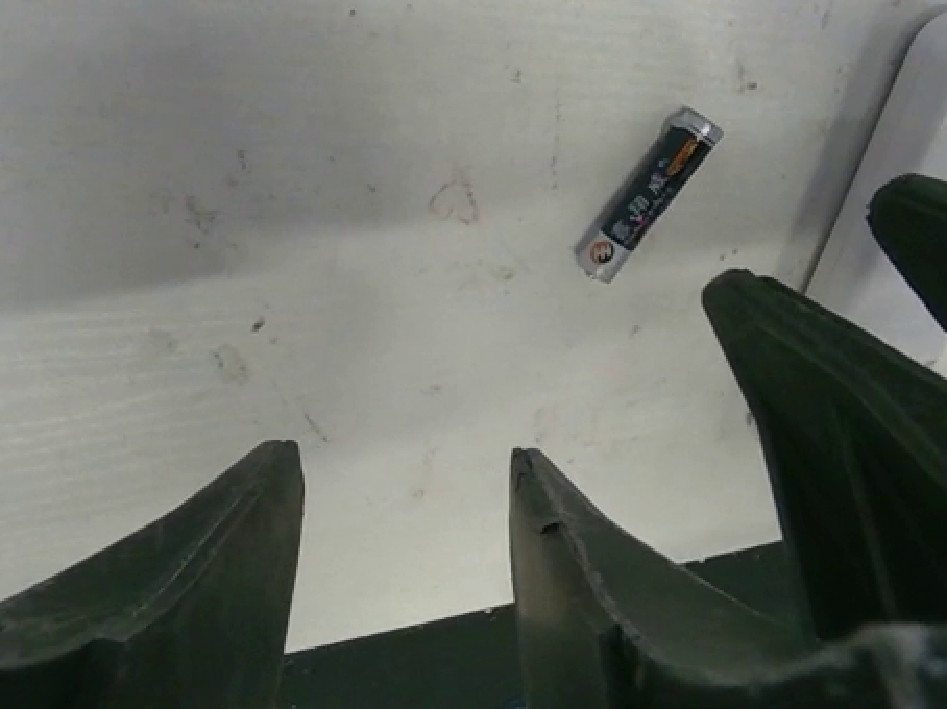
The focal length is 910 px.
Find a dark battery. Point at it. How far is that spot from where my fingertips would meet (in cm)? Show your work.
Where the fingertips would meet: at (404, 460), depth ≈ 14.9 cm
Dark battery: at (689, 138), depth ≈ 19.5 cm
Forward = object depth - fingertip depth = 19.5 - 14.9 = 4.6 cm
Right of the fingertips ≈ 6.0 cm
Down from the fingertips ≈ -6.4 cm
Total distance = √(forward² + right² + down²) = √(4.6² + 6.0² + (-6.4)²) = 9.9 cm
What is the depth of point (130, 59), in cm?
14.9
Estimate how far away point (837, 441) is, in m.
0.147
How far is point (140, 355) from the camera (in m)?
0.184
